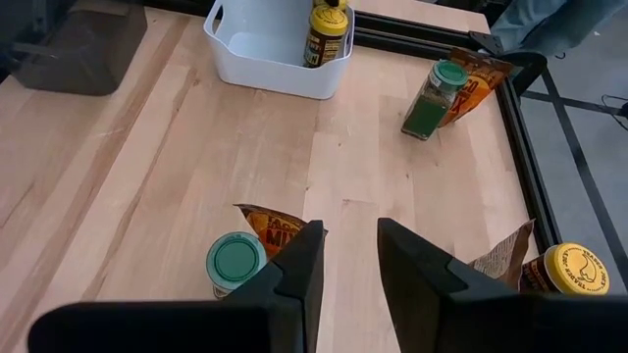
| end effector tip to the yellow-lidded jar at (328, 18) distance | 36.5 centimetres. |
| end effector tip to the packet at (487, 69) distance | 38.8 centimetres. |
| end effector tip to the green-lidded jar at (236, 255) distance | 15.3 centimetres. |
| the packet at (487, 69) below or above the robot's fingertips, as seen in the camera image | Above. |
